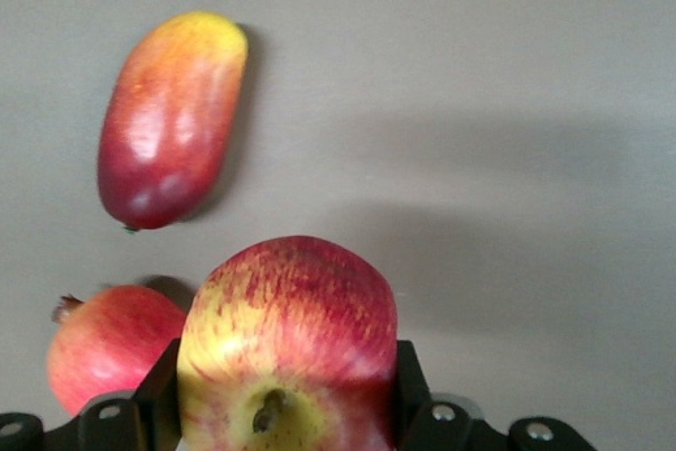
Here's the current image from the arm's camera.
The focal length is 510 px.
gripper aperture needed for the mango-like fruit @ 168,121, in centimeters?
Around 6.2 centimeters, I'd say.
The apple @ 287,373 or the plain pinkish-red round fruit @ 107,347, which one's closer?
The apple, I think.
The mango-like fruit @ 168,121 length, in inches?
About 4.6 inches.
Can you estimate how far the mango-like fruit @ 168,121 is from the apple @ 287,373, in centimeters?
Around 16.3 centimeters, point to point.
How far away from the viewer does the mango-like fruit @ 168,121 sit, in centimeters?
I'd estimate 24.8 centimeters.
